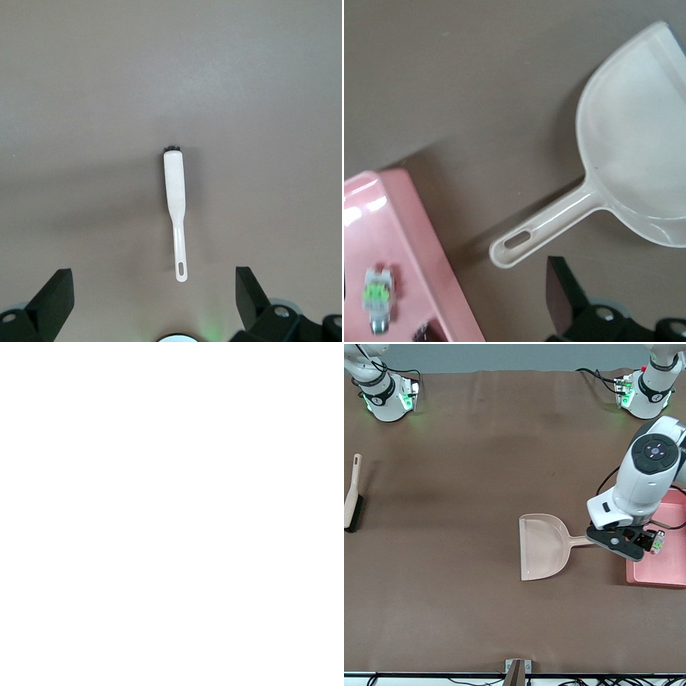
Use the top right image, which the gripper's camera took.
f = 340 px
**Question:** How far ahead of the fingertips is the beige dustpan @ 665,160, measured along the gripper's pointing direction?
**Answer:** roughly 232 mm

**Question:** How far ahead of the fingertips is the dark stubby cylinder @ 431,339, measured along the gripper's pointing direction?
**Answer:** roughly 259 mm

**Question:** In the image from the wrist camera, what shift lines the gripper up on the dark stubby cylinder @ 431,339?
**Answer:** 37 mm to the left, 211 mm down

**Question:** how far should the hand go to the side and up or down to be in front of the beige dustpan @ 665,160
**Answer:** 238 mm to the right, 26 mm up

